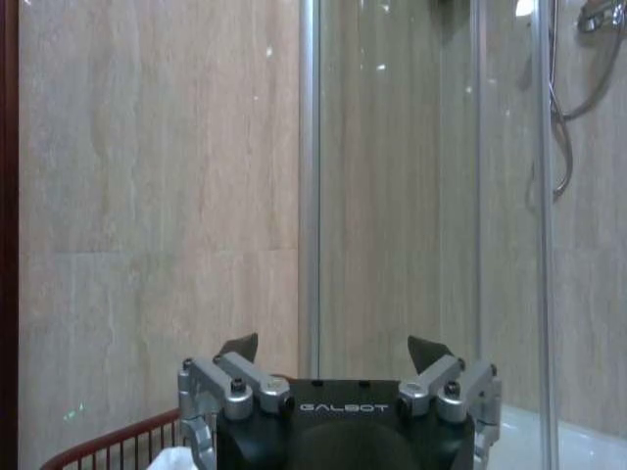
(1) the camera and point [499, 277] less than 300 mm apart? Reply YES or NO.
Solution: NO
(2) the camera and point [308, 360] less than 1500 mm apart? Reply YES or NO.
Solution: YES
(3) the camera and point [16, 397] less than 300 mm apart? Reply YES or NO.
Solution: NO
(4) the camera and point [165, 432] less than 1000 mm apart? Reply YES or NO.
Solution: YES
(5) the camera and point [137, 52] less than 900 mm apart? Reply YES or NO.
Solution: YES
(6) the camera and point [292, 69] less than 900 mm apart? Reply YES or NO.
Solution: YES
